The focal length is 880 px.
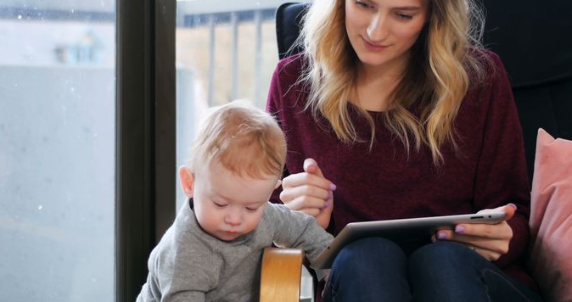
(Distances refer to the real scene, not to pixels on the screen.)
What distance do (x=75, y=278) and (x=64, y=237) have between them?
11 cm

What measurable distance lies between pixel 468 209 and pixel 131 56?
3.05ft

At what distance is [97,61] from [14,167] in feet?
1.08

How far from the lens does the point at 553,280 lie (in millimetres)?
1519

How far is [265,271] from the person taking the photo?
4.34 ft

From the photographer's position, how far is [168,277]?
136cm

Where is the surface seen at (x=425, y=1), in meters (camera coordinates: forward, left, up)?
(1.65, -0.26, 0.28)

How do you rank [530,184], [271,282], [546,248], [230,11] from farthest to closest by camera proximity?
[230,11] → [530,184] → [546,248] → [271,282]

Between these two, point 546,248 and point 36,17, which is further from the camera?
point 36,17

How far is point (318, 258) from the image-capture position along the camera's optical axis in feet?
4.73

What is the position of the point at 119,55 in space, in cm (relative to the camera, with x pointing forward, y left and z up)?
(216, 41, 24)

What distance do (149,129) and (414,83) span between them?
29.4 inches

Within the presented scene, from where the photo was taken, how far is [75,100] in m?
2.16

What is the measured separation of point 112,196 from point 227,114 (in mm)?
955

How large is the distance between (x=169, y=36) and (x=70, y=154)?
1.26 feet

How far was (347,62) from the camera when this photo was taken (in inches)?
69.9

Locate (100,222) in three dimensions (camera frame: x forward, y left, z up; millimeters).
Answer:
(2224, 470, -182)

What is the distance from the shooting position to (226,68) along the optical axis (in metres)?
2.50

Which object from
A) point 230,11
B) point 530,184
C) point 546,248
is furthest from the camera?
point 230,11

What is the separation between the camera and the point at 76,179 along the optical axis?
2.19 m

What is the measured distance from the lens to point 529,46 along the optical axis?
1909 millimetres

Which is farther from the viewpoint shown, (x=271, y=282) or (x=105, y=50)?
(x=105, y=50)

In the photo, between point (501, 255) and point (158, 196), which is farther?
point (158, 196)
